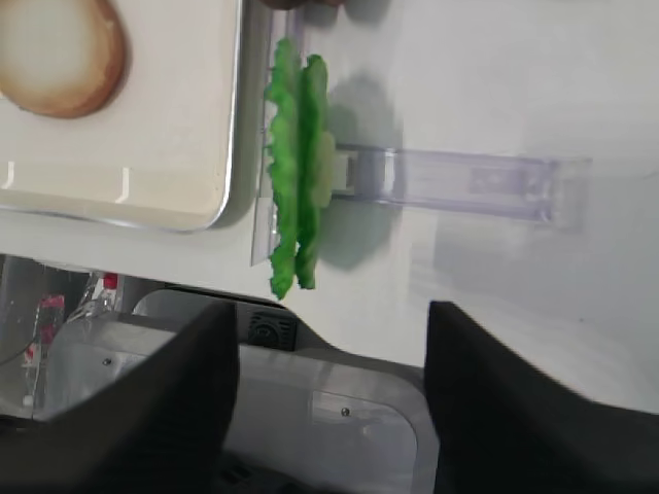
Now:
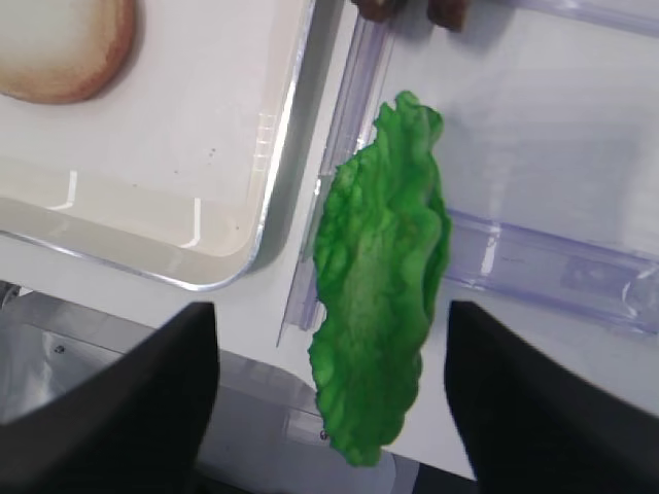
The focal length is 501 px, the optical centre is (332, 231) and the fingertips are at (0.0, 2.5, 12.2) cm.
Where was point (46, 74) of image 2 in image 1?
[64, 93]
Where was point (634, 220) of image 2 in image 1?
[516, 131]
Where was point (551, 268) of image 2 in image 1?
[457, 180]
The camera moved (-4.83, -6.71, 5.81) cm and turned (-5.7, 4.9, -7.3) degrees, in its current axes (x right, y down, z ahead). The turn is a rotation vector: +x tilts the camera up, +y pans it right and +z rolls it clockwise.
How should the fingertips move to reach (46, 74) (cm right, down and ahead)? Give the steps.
In image 1: (64, 93)
Lens distortion: small
With the camera's turn undone = (64, 93) rotated by (5.7, -4.9, 7.3) degrees = (20, -10)
Disparity in y = -10 - 74 = -84 px
Pixels from centre = -10 - 231 = -241 px
Depth = (focal length * move down - pixels from centre * move ahead) / disparity = (501 * (-6.71) - (-241) * 5.81) / (-84) = (-3361.71 - (-1400.21)) / (-84) = -1961.5 / (-84) = 23.4 cm
Right of the camera ≈ -13.2 cm
Down from the camera ≈ -7.2 cm
Offset = (right, down, depth) - fingertips = (-13.2, -7.2, 23.4) - (0.0, 2.5, 12.2) = (-13.2, -9.7, 11.2) cm
Would the fingertips close on that exact spot? no
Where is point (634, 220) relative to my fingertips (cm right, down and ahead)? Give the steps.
In image 1: (516, 131)
Lens distortion: small
With the camera's turn undone = (516, 131) rotated by (5.7, -4.9, 7.3) degrees = (487, 103)
Disparity in x = 487 - 634 = -147 px
Pixels from centre = 487 - 332 = 155 px
Depth = (focal length * move right - pixels from centre * move ahead) / disparity = (501 * (-4.83) - 155 * 5.81) / (-147) = (-2419.83 - 900.55) / (-147) = -3320.38 / (-147) = 22.6 cm
Right of the camera = (x - centre x) * depth / focal length = (634 - 332) * 22.6 / 501 = 13.6 cm
Down from the camera = (y - centre y) * depth / focal length = (220 - 231) * 22.6 / 501 = -0.5 cm
Offset = (right, down, depth) - fingertips = (13.6, -0.5, 22.6) - (0.0, 2.5, 12.2) = (13.6, -3.0, 10.4) cm
Would the fingertips close on that exact spot? no
